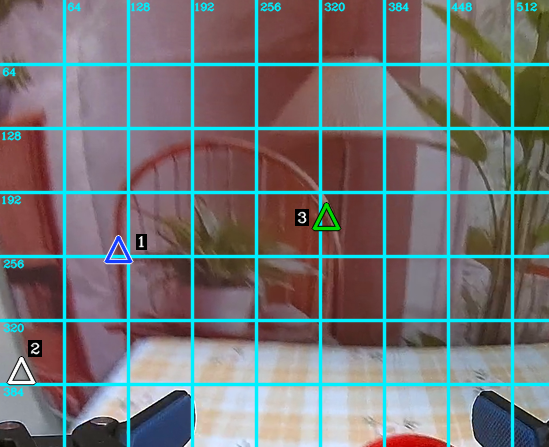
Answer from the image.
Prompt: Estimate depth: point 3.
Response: 0.694 metres

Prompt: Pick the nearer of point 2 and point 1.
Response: point 1

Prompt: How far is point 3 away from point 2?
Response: 0.916 metres

